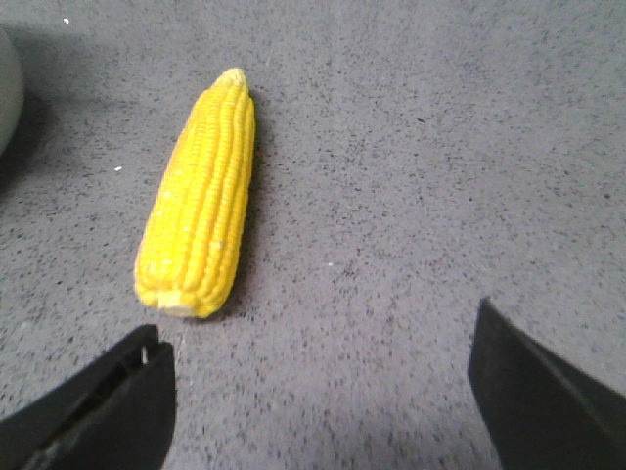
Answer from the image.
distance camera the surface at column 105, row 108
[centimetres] 36.4 cm from the camera.
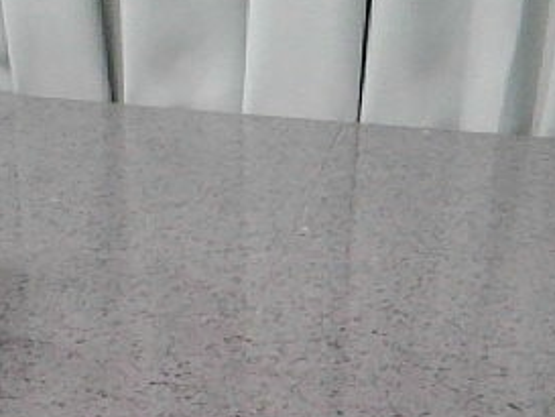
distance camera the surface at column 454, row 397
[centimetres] 43.8 cm from the camera.
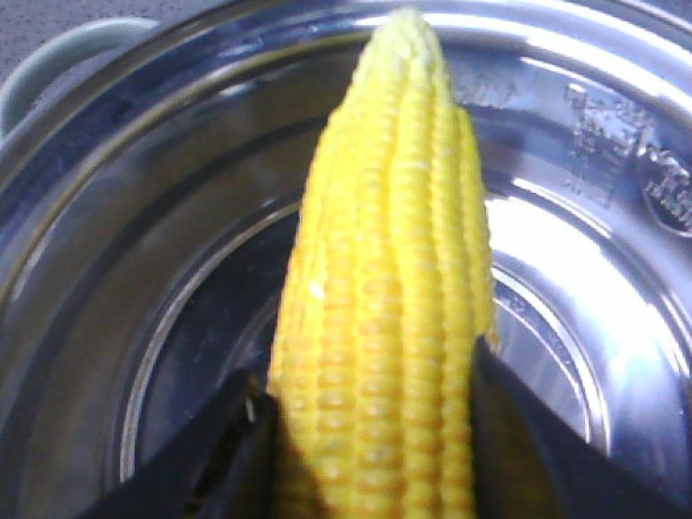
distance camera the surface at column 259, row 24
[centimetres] 19.4 cm from the camera.
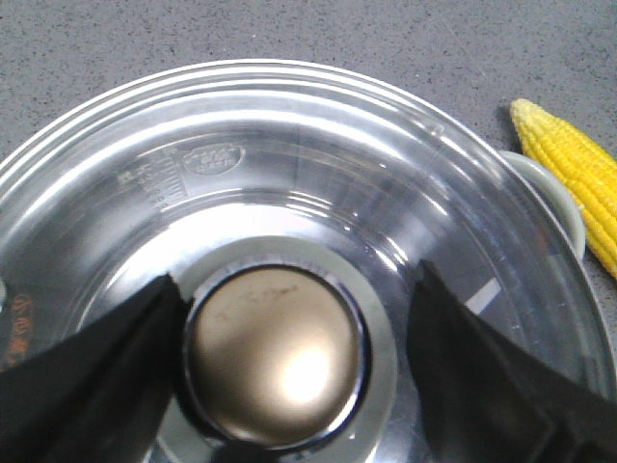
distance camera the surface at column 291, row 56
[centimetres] 38.1 cm from the camera.
